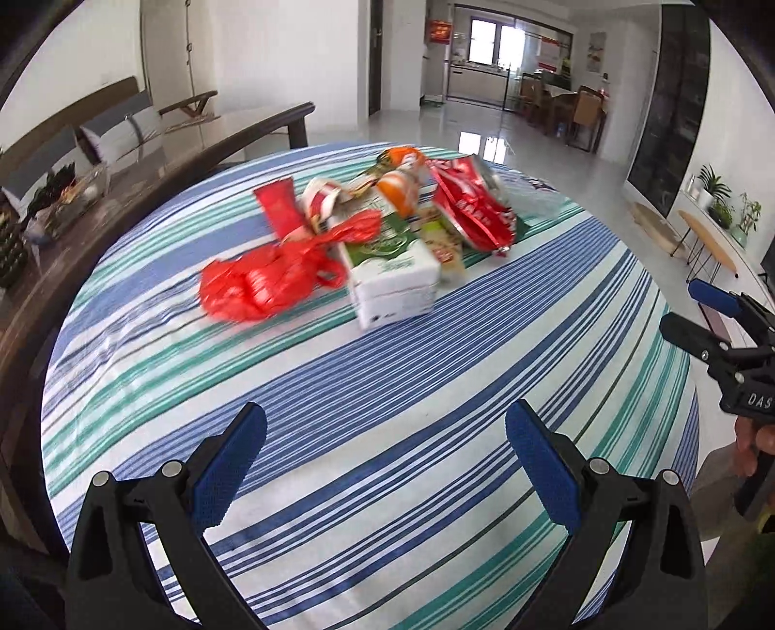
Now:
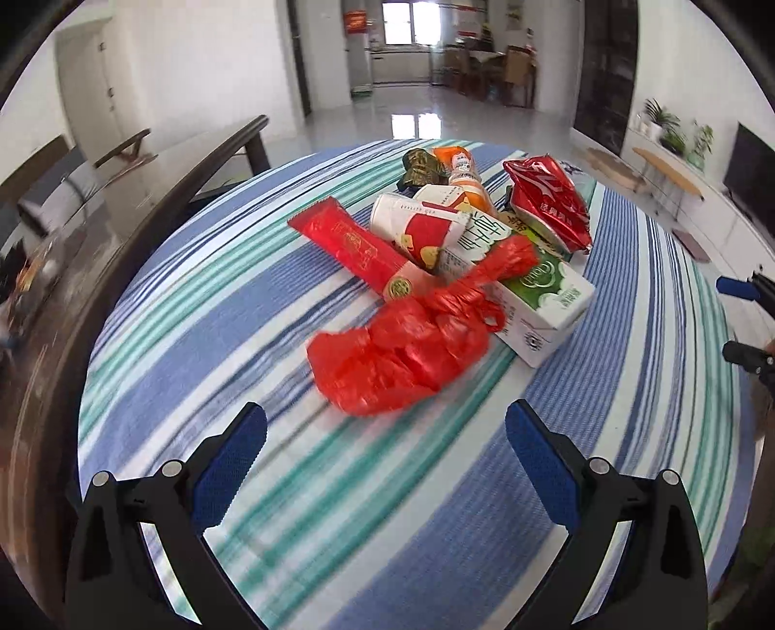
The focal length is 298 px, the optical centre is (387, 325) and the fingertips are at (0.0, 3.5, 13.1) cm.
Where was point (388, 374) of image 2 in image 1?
[235, 292]
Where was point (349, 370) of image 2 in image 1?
[215, 285]
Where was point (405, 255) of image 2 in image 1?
[306, 222]
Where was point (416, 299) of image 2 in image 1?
[280, 248]
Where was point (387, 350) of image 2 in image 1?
[237, 275]
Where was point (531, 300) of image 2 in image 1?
[355, 261]
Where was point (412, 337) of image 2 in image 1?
[254, 269]
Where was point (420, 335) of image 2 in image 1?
[260, 269]
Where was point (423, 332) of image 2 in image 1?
[264, 268]
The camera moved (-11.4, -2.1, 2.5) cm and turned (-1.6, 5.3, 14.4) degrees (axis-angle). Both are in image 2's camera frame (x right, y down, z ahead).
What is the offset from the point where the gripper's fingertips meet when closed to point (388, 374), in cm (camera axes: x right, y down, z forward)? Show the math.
Same point in image 1: (235, 292)
Lens distortion: too large to triangulate
Depth by eye ≈ 13.6 cm
Right of the camera = (x - centre x) * depth / focal length = (388 - 387) * 13.6 / 298 = 0.0 cm
Down from the camera = (y - centre y) * depth / focal length = (374 - 325) * 13.6 / 298 = 2.2 cm
Offset = (right, down, depth) - fingertips = (0.0, 2.2, 13.6) - (0.0, 3.5, 13.1) = (0.0, -1.3, 0.5) cm
Would the fingertips close on that exact spot? maybe
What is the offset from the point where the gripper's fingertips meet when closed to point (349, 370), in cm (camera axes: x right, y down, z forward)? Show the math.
Same point in image 1: (215, 285)
Lens distortion: too large to triangulate
Depth by eye ≈ 13.9 cm
Right of the camera = (x - centre x) * depth / focal length = (349 - 387) * 13.9 / 298 = -1.8 cm
Down from the camera = (y - centre y) * depth / focal length = (370 - 325) * 13.9 / 298 = 2.1 cm
Offset = (right, down, depth) - fingertips = (-1.8, 2.1, 13.9) - (0.0, 3.5, 13.1) = (-1.8, -1.4, 0.8) cm
Would the fingertips close on that exact spot? maybe
